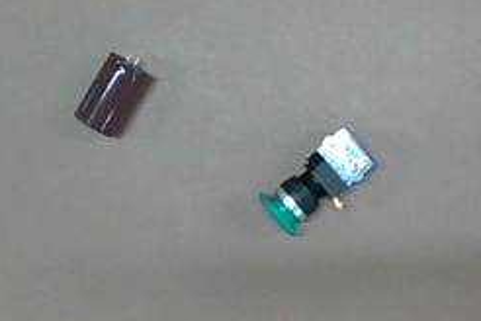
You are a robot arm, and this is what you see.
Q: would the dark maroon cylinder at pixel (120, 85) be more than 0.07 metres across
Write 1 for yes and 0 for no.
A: 0
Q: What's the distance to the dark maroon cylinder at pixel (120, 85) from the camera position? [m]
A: 0.506 metres
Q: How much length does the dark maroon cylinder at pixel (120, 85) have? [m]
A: 0.055 metres
